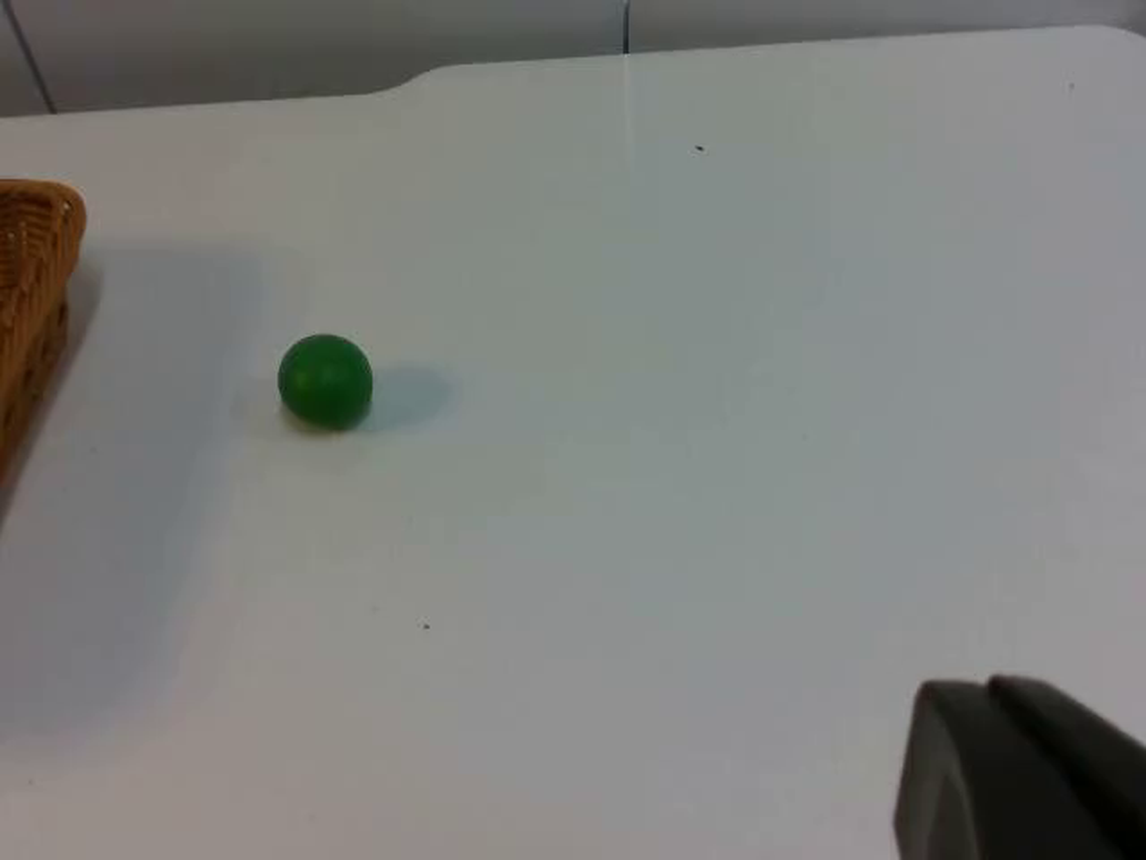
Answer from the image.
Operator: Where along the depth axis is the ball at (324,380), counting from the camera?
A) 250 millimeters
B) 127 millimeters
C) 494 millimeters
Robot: C)
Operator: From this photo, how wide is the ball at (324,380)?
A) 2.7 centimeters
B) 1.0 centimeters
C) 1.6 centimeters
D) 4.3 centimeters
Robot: D)
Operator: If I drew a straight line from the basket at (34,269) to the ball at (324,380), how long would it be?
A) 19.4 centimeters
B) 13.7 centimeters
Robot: B)
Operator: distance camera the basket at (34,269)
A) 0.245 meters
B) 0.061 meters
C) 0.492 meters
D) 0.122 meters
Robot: C)
